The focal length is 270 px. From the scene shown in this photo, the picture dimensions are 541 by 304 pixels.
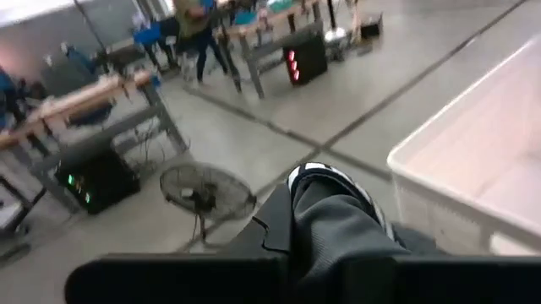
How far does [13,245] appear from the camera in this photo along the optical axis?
2418 millimetres

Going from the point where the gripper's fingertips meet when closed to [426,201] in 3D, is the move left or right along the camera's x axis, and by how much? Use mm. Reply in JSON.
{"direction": "right", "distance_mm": 148}

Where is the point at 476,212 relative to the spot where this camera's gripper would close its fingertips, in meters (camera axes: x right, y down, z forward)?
(0.165, 0.031, 0.123)

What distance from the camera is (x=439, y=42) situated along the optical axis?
3321 millimetres

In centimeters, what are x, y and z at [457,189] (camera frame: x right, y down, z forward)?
(27.2, 5.2, 39.8)

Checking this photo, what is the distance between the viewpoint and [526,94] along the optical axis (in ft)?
1.419

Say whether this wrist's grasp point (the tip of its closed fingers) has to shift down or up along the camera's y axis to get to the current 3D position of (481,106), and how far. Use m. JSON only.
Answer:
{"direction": "up", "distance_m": 0.085}

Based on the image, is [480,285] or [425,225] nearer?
[480,285]

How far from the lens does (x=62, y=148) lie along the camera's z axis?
7.993 ft

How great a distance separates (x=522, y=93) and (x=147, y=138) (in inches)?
116.34

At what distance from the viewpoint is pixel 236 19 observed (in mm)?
3248

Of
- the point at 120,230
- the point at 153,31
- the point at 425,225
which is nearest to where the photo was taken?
the point at 425,225

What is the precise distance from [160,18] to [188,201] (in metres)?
3.232

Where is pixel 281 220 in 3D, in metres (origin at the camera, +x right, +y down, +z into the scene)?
(0.003, 0.018, 0.074)

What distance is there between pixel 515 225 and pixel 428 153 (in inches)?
5.48

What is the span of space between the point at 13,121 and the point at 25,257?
116.1cm

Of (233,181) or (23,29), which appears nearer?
(233,181)

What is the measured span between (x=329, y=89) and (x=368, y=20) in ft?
4.965

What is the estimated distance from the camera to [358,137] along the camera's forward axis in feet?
7.442

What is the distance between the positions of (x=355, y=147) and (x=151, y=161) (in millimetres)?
2101

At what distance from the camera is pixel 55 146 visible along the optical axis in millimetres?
2553

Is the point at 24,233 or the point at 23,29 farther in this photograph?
the point at 23,29

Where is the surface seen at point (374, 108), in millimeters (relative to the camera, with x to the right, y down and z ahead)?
(946, -425, 2544)

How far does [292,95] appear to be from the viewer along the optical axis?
3.349 m

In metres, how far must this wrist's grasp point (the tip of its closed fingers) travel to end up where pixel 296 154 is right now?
2.208

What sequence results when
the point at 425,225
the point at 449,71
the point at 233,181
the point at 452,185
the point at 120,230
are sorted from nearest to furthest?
the point at 425,225, the point at 452,185, the point at 233,181, the point at 120,230, the point at 449,71

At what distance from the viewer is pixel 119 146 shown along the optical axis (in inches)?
104.83
